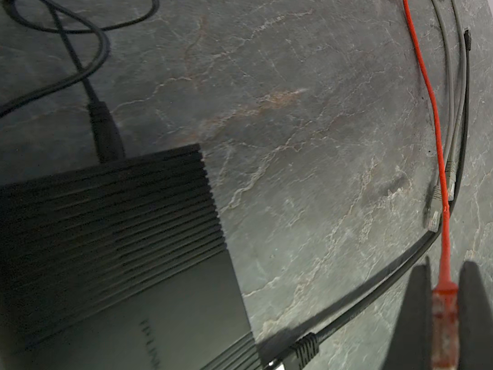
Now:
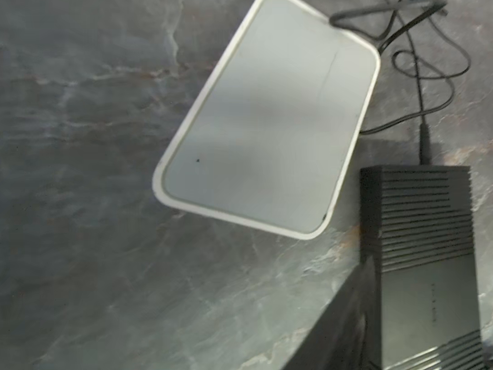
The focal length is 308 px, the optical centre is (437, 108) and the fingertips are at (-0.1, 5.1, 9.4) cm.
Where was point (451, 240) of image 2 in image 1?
[175, 251]
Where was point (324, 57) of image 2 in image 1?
out of view
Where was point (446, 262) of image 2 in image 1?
[170, 281]
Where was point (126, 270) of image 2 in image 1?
out of view
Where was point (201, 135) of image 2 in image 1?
out of view
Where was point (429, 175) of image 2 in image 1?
[105, 179]
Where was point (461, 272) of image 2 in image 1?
[204, 282]
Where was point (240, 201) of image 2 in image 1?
out of view
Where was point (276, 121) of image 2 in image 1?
out of view
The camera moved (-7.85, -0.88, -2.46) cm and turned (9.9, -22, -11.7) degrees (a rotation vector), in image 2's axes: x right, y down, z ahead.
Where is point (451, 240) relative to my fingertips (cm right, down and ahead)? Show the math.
Same point in image 1: (175, 251)
Lens distortion: small
Without the rotation = (175, 251) rotated by (-9.9, 22, 11.7) degrees = (300, 242)
Shift in x = 300 − 451 = -151 px
Pixels from centre = 300 − 437 = -137 px
Depth = (focal length × move right − pixels from centre × move ahead) ÷ shift = (308 × (-7.85) − (-137) × (-2.46)) ÷ (-151) = (-2417.8 − 337.02) ÷ (-151) = -2754.82 ÷ (-151) = 18.2 cm
Right of the camera ≈ 0.8 cm
Down from the camera ≈ 7.4 cm
From the fingertips = (right, down, depth) − fingertips = (0.8, 7.4, 18.2) − (-0.1, 5.1, 9.4) = (0.9, 2.3, 8.8) cm
Between the fingers? no
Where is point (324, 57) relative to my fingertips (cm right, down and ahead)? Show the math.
Same point in image 1: out of view, so can't triangulate
Estimated depth ≈ 16.4 cm
Right of the camera ≈ -6.0 cm
Down from the camera ≈ -2.5 cm
From the fingertips = (right, down, depth) − fingertips = (-6.0, -2.5, 16.4) − (-0.1, 5.1, 9.4) = (-5.9, -7.6, 7.0) cm
Between the fingers? no
